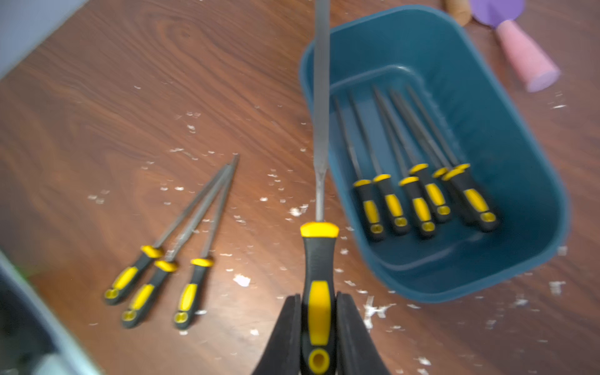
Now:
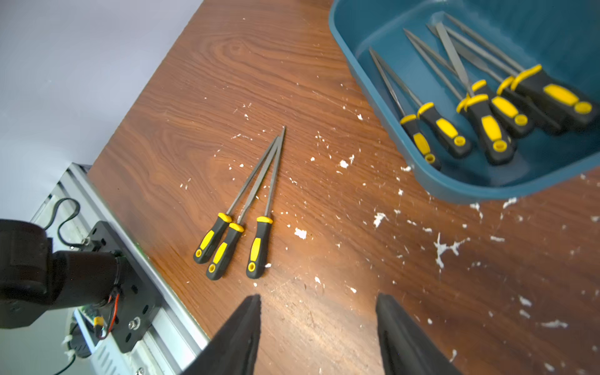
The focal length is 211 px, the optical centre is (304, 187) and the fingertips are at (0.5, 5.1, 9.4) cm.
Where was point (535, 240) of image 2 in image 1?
[441, 311]
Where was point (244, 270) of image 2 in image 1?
[171, 316]
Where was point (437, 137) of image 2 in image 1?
[383, 206]
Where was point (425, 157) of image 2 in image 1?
[373, 227]
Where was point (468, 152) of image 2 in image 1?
[406, 232]
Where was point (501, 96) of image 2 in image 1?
[435, 182]
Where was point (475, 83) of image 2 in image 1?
[418, 165]
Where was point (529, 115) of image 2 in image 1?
[452, 206]
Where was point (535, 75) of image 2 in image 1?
[462, 173]
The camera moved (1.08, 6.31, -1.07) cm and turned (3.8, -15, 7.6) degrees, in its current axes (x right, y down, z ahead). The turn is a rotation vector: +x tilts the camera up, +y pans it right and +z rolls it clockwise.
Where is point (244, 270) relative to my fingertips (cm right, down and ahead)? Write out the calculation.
Match in image 1: (171, 316)
Lens distortion: small
Corrected for the turn = (171, 316) rotated by (-3.8, 15, -7.6) degrees = (252, 333)
Disparity in y = 333 - 270 = 63 px
Pixels from centre = 333 - 187 = 146 px
Depth = (focal length × move down - pixels from centre × move ahead) / disparity = (211 × 6.31 - 146 × (-1.07)) / 63 = (1331.41 - (-156.22)) / 63 = 1487.63 / 63 = 23.6 cm
Right of the camera ≈ -6.8 cm
Down from the camera ≈ 8.7 cm
From the fingertips = (right, down, depth) - fingertips = (-6.8, 8.7, 23.6) - (0.5, 5.1, 9.4) = (-7.3, 3.6, 14.2) cm
Between the fingers? no
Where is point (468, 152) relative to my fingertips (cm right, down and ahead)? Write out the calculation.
Match in image 1: (406, 232)
Lens distortion: small, but non-square pixels can throw off triangulation
Estimated depth ≈ 18.5 cm
Right of the camera ≈ 14.4 cm
Down from the camera ≈ -2.9 cm
From the fingertips = (right, down, depth) - fingertips = (14.4, -2.9, 18.5) - (0.5, 5.1, 9.4) = (13.9, -8.0, 9.1) cm
Between the fingers? no
